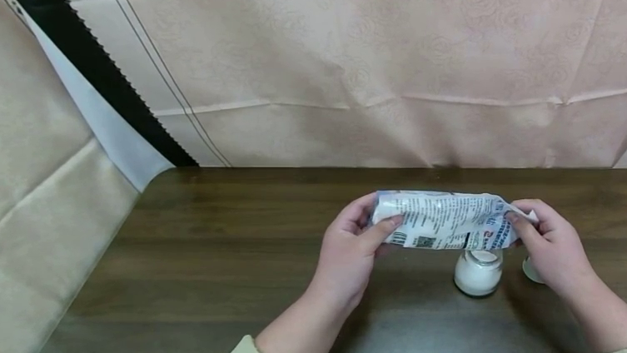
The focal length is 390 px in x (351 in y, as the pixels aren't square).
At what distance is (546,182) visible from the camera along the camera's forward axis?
0.644 metres

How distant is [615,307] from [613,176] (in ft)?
1.300

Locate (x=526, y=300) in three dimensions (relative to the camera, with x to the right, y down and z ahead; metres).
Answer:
(0.288, 0.190, 0.498)

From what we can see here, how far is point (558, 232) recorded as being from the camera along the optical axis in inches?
15.48

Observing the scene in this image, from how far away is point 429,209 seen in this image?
413mm

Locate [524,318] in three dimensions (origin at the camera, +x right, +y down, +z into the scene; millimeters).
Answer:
(274, 209, 480)

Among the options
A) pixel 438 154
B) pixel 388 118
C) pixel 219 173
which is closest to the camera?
pixel 388 118

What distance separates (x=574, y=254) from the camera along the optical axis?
1.247 ft

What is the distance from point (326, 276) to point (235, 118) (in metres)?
0.370

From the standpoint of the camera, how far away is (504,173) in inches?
26.78

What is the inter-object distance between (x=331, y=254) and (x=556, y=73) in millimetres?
420

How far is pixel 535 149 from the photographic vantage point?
62.1cm

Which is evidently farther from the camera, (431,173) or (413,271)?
(431,173)

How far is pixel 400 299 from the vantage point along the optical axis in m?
0.531

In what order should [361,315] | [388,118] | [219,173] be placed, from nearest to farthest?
[361,315] < [388,118] < [219,173]

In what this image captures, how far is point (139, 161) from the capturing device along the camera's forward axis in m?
0.754

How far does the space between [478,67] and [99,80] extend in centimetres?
53.4

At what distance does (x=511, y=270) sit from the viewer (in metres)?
0.535

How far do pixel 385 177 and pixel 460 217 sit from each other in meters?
0.317

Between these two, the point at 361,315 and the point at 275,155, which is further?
the point at 275,155

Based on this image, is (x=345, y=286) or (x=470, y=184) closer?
(x=345, y=286)

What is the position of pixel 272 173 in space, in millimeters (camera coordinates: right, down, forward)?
(-74, -7, 780)

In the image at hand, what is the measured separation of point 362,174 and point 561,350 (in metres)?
0.445
